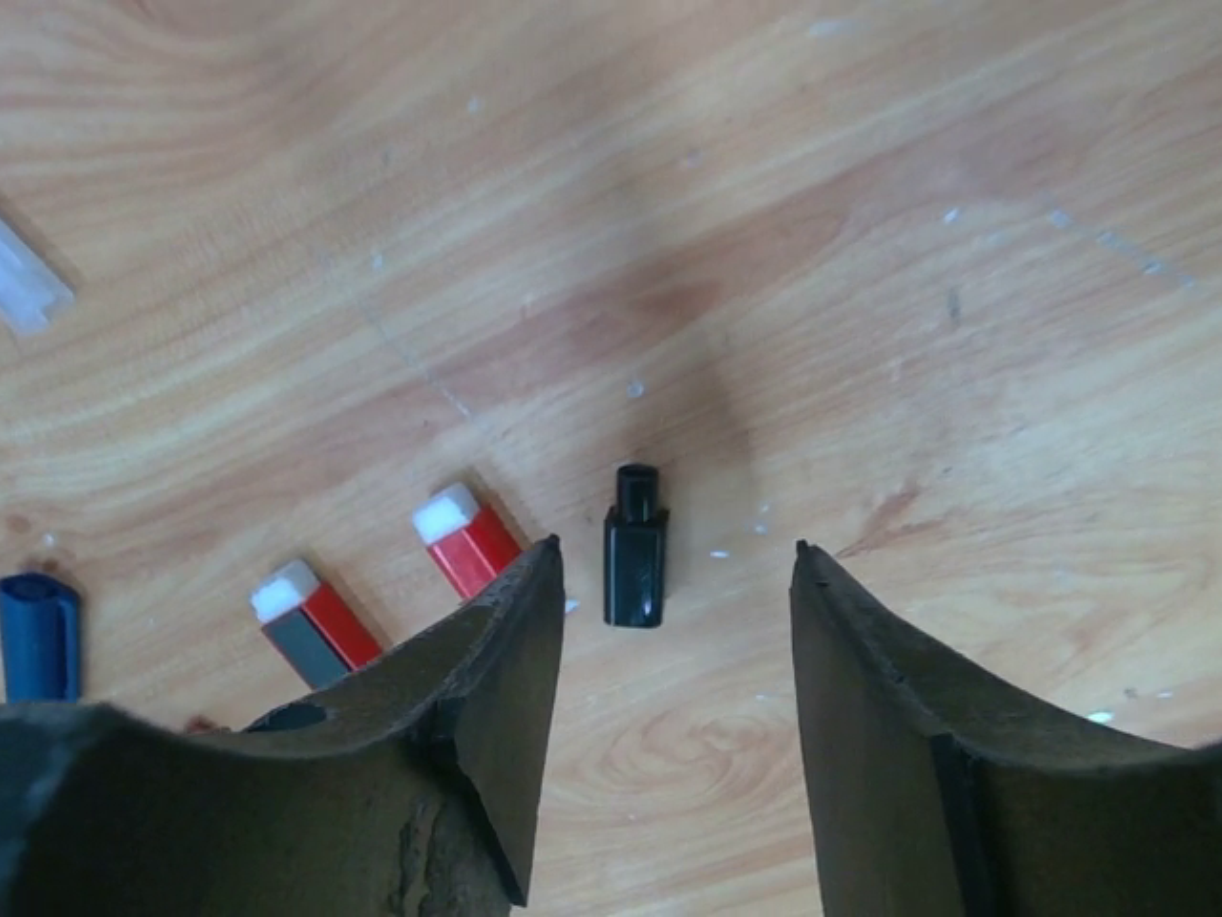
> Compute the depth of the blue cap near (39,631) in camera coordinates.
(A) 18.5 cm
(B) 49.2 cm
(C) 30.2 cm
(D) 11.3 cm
A
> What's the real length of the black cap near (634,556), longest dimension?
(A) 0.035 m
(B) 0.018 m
A
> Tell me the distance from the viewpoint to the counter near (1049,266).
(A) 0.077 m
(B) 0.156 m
B
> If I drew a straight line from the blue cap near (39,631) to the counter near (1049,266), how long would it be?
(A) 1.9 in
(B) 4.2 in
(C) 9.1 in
C
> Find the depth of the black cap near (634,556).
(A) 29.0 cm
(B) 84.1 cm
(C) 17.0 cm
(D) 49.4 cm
C
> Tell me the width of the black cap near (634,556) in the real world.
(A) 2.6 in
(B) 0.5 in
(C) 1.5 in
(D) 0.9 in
B
